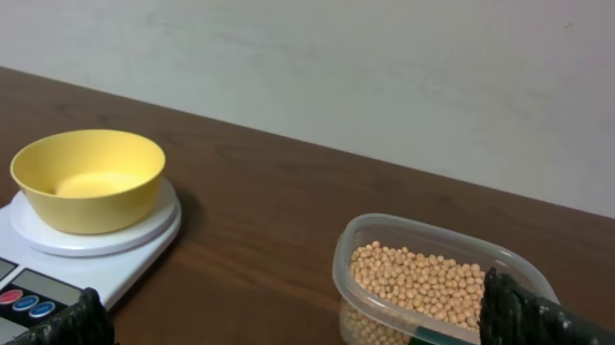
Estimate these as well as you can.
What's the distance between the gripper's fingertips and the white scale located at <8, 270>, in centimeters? 28.3 cm
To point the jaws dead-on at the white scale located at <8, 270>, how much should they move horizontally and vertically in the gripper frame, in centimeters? 21.1 cm to the left, 10.3 cm down
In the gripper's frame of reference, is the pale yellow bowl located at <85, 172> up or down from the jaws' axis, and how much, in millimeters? 66 mm down
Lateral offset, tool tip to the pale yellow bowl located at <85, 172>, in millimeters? 195 mm to the left
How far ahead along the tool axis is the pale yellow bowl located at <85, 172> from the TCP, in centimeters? 26.5 cm
